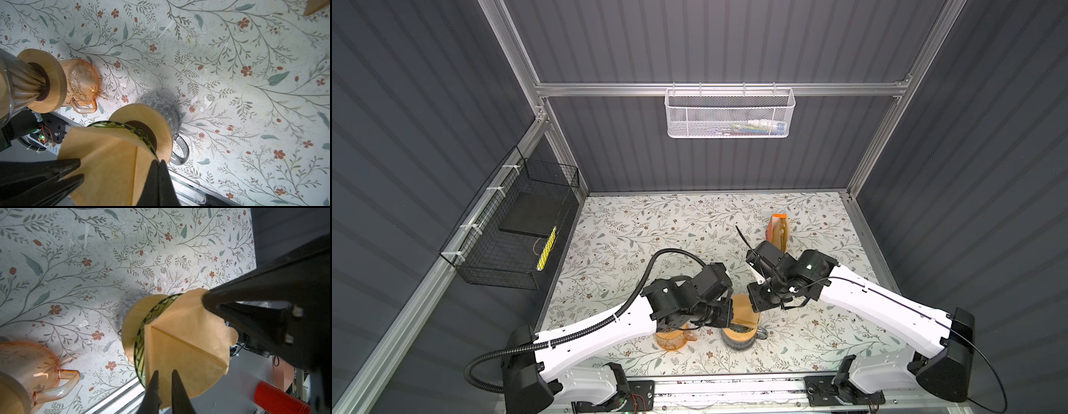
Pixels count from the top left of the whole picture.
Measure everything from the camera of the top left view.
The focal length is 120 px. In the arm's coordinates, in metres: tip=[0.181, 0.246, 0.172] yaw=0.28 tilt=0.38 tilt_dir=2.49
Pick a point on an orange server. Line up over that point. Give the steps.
Orange server: pixel (84, 80)
Going straight down, the gripper lands at: (168, 135)
Error right in the picture ≈ -0.224 m
Error up in the picture ≈ 0.064 m
Picture right, in the arm's axes = (cos(yaw), sin(yaw)) = (cos(0.28), sin(0.28)) = (0.961, 0.276)
Picture up, in the arm's axes = (-sin(yaw), cos(yaw)) = (-0.276, 0.961)
Move = error right * picture right + error up * picture up = -0.224 * (0.961, 0.276) + 0.064 * (-0.276, 0.961) = (-0.233, 0.000) m
Goal = tip + move = (0.181, 0.246) + (-0.233, 0.000) = (-0.052, 0.246) m
Length of the move = sqrt((-0.233)^2 + 0.000^2) = 0.233 m
Lined up before the move (within 0.02 m)? 0.233 >= 0.02, so no
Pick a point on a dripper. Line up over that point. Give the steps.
Dripper: pixel (141, 114)
Going straight down, the gripper lands at: (168, 135)
Error right in the picture ≈ -0.035 m
Error up in the picture ≈ 0.024 m
Picture right, in the arm's axes = (cos(yaw), sin(yaw)) = (cos(0.28), sin(0.28)) = (0.961, 0.276)
Picture up, in the arm's axes = (-sin(yaw), cos(yaw)) = (-0.276, 0.961)
Move = error right * picture right + error up * picture up = -0.035 * (0.961, 0.276) + 0.024 * (-0.276, 0.961) = (-0.040, 0.013) m
Goal = tip + move = (0.181, 0.246) + (-0.040, 0.013) = (0.141, 0.259) m
Length of the move = sqrt((-0.040)^2 + 0.013^2) = 0.042 m
Lined up before the move (within 0.02 m)? 0.042 >= 0.02, so no
